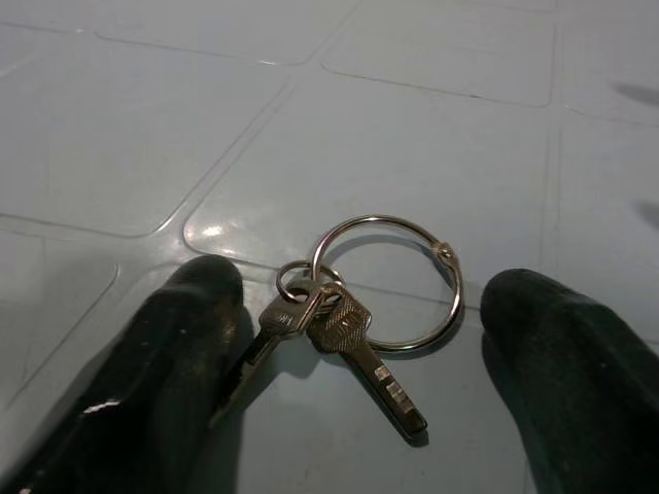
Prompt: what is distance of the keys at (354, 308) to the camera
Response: That's 10.4 centimeters.

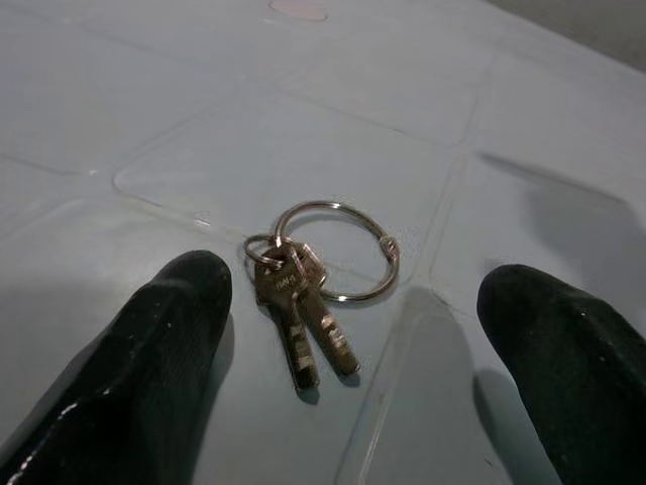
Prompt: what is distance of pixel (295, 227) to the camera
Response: That's 14.1 centimeters.

